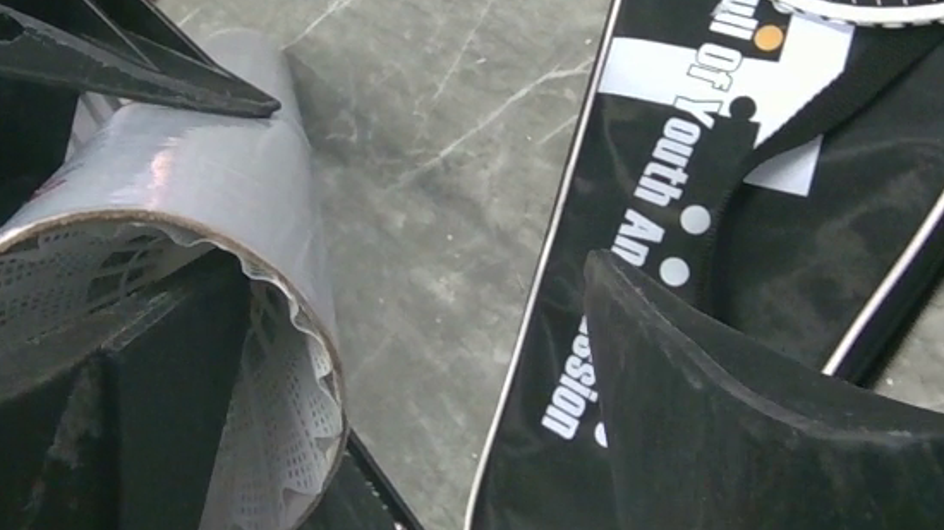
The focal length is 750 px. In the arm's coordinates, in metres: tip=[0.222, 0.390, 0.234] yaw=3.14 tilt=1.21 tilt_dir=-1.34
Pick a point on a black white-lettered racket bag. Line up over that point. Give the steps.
Black white-lettered racket bag: pixel (785, 174)
Spot straight below the gripper: (695, 324)
Error right in the picture ≈ 0.044 m
Error up in the picture ≈ 0.058 m
Picture right, in the arm's axes = (cos(yaw), sin(yaw)) = (cos(3.14), sin(3.14)) = (-1.000, 0.002)
Picture up, in the arm's axes = (-sin(yaw), cos(yaw)) = (-0.002, -1.000)
Move = error right × picture right + error up × picture up = 0.044 × (-1.000, 0.002) + 0.058 × (-0.002, -1.000) = (-0.044, -0.058) m
Target = tip + move = (0.222, 0.390) + (-0.044, -0.058) = (0.178, 0.332) m
Distance to move = √((-0.044)² + (-0.058)²) = 0.073 m
Lined up before moving (within 0.02 m)? 0.073 ≥ 0.02, so no
